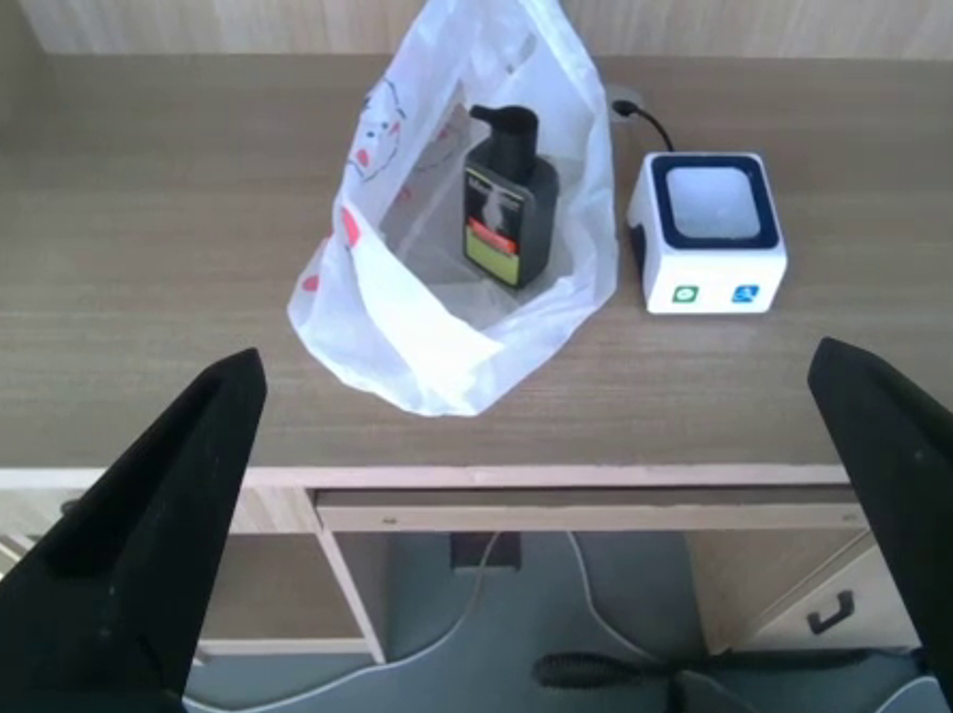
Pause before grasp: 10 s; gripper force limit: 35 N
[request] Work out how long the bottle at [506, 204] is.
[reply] 0.128 meters
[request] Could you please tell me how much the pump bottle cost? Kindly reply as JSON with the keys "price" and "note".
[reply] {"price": null, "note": "The price can't be told from the photo."}
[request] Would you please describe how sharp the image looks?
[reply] Slightly soft and blurry
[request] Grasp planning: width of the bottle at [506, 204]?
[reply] 0.063 meters
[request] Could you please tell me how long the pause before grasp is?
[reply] 10 s
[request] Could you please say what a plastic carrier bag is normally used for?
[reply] Carrying items such as shopping
